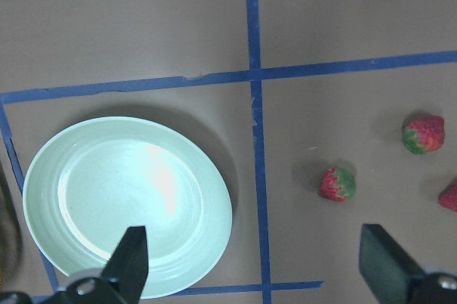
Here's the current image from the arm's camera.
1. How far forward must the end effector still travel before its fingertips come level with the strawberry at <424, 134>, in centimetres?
14.9 cm in the pointing direction.
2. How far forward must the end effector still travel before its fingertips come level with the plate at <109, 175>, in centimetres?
17.6 cm in the pointing direction.
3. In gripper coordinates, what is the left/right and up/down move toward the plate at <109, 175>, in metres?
The alignment correction needed for the plate at <109, 175> in the tool frame is 0.128 m to the left and 0.024 m down.
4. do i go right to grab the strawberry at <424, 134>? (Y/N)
Y
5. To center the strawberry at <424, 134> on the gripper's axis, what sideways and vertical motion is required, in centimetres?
It's 15.1 cm to the right and 2.1 cm up in the gripper's frame.
